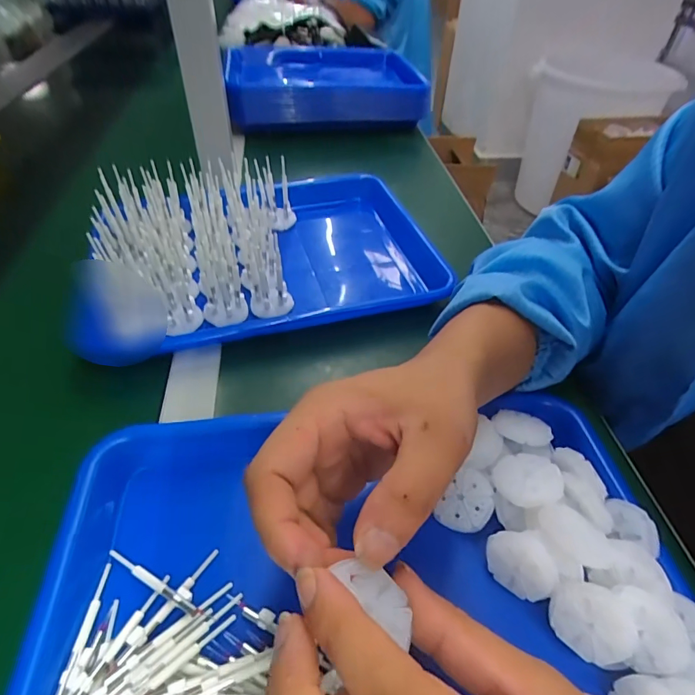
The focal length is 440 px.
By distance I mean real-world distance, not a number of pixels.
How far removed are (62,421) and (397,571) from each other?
0.732 m

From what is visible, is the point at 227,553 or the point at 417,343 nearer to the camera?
the point at 227,553

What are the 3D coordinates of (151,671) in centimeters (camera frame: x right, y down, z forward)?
(-9.2, 15.2, 20.8)

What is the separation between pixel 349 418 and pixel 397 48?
1723mm

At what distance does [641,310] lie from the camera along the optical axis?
0.291m

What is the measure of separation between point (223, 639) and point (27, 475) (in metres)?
0.626

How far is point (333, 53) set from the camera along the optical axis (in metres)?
0.851

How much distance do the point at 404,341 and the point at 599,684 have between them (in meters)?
0.259

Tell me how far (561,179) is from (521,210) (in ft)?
1.094

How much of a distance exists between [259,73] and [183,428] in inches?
29.80

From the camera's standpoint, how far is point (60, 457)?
71.2 cm

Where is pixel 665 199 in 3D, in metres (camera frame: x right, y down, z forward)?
(0.199, -0.092, 0.276)

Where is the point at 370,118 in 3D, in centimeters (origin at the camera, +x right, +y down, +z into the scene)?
(3.7, -36.1, 69.6)

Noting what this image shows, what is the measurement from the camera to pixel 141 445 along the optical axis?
285mm

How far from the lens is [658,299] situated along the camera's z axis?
276 millimetres

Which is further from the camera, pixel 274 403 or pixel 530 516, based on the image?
pixel 274 403

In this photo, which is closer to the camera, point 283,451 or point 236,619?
point 283,451

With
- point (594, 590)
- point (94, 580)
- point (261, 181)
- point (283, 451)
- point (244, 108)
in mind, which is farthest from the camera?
point (244, 108)

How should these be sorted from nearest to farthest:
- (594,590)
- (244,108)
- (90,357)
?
(594,590)
(90,357)
(244,108)

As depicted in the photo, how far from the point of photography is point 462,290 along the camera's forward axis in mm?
311

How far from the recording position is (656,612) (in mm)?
209

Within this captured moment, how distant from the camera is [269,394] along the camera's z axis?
0.357m

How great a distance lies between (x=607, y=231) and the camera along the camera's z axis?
32.4 cm
